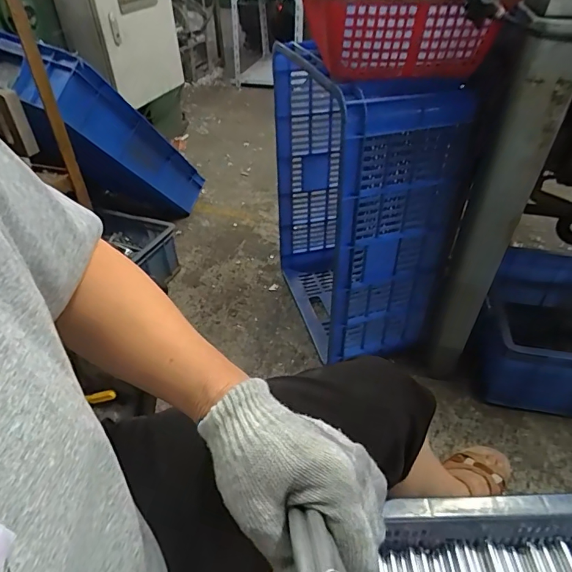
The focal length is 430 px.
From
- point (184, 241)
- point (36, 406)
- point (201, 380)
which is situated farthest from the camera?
point (184, 241)

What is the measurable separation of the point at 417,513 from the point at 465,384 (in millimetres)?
594

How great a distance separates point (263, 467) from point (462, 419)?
2.526 feet

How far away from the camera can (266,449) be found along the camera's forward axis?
0.241 m

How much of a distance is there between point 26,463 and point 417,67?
67.3 centimetres

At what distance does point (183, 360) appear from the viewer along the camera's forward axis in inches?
11.15

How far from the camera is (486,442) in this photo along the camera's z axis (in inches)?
33.58

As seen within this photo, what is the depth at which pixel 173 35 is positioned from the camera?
1.687 m

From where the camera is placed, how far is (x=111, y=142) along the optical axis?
1.130 m

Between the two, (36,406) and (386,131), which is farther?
(386,131)

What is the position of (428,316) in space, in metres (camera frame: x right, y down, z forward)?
(0.325, 0.069, 0.978)

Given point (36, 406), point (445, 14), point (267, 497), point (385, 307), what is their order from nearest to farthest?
point (36, 406)
point (267, 497)
point (445, 14)
point (385, 307)

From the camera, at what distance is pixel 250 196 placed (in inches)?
67.52

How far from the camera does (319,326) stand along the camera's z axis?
3.586 feet

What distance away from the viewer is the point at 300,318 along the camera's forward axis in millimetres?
1124

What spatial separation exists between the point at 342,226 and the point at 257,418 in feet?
1.707

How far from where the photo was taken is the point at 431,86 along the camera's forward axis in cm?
64.2

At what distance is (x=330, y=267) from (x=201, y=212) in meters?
0.602

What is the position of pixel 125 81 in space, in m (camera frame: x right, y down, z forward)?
(-0.548, -0.699, 1.461)

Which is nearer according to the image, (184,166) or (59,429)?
(59,429)

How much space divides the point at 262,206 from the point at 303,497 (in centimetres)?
145.5

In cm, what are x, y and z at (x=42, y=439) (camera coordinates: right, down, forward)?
(-10.5, 6.6, 18.5)

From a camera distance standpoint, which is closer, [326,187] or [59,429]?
[59,429]
